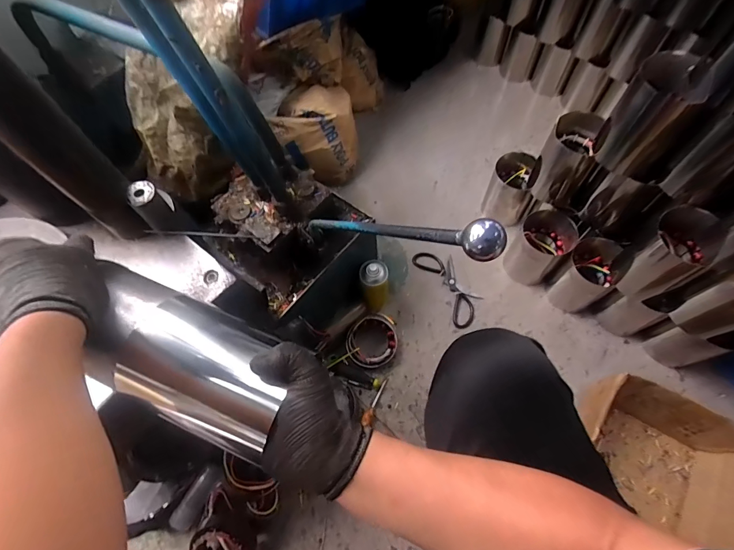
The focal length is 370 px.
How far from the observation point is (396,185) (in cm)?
111.1

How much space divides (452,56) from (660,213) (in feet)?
3.01

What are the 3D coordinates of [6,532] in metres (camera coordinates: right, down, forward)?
(-0.159, 0.114, 0.165)

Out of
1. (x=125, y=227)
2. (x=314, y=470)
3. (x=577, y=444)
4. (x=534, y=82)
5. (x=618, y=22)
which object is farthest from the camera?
(x=534, y=82)

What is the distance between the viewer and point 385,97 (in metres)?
1.29

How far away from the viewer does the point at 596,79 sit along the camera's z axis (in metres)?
1.10

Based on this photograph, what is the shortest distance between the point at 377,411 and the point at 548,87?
1160 mm

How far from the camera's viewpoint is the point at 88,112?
73.8cm

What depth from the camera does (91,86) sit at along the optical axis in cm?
72.1

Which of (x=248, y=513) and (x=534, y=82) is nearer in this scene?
(x=248, y=513)

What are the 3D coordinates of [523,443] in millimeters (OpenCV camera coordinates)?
(165, 178, 385)

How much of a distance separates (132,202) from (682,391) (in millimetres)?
1164

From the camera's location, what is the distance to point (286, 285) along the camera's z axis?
2.269ft

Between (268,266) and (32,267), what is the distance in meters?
0.38

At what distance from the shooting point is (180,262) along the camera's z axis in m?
0.52

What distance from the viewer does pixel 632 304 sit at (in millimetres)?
772

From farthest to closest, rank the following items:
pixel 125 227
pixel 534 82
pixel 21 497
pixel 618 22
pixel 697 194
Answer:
pixel 534 82, pixel 618 22, pixel 697 194, pixel 125 227, pixel 21 497

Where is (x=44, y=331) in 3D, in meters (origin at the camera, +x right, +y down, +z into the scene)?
(-0.235, 0.042, 0.275)

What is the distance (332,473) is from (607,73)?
1283 mm

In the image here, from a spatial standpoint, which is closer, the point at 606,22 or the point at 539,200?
the point at 539,200

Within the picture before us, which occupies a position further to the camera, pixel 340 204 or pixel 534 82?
pixel 534 82

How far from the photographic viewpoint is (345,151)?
106.4cm

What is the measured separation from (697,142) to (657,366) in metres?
0.52
